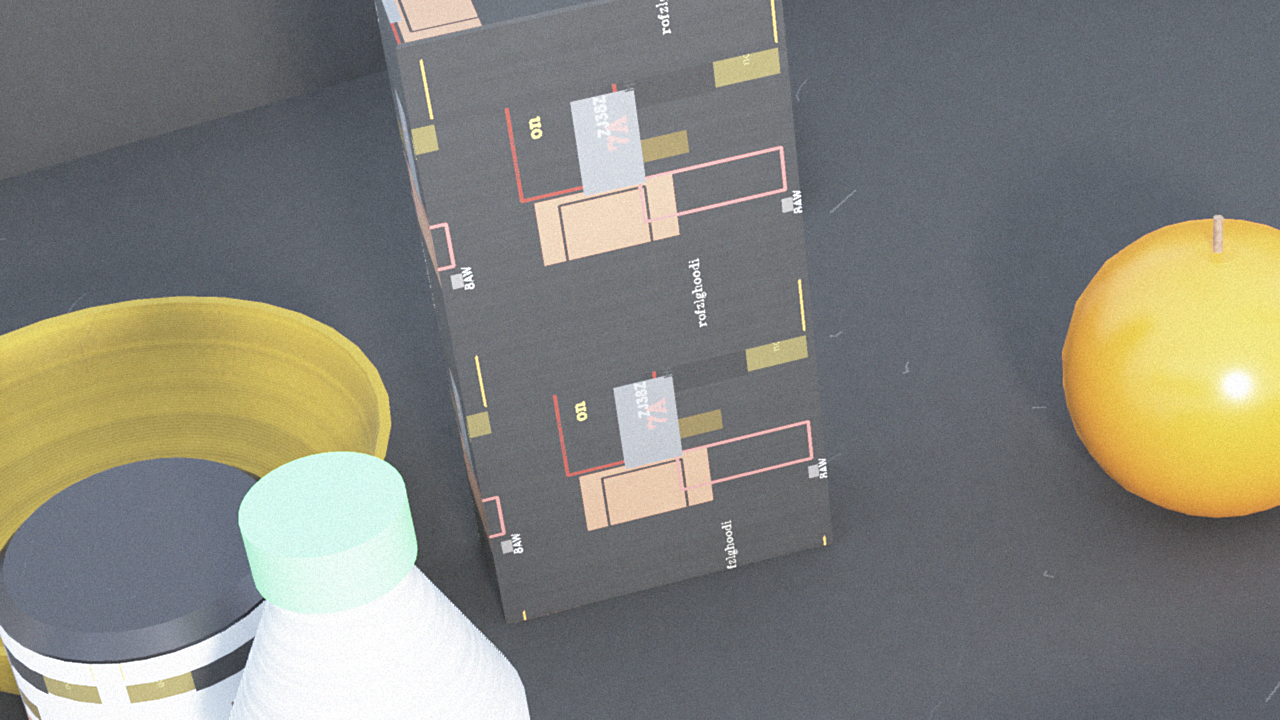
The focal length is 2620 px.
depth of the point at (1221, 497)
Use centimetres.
about 67.8 cm
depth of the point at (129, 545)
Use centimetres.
about 55.4 cm
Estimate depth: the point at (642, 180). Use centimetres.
about 63.9 cm
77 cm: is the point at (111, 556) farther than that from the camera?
nope
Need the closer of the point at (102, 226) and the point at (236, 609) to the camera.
the point at (236, 609)
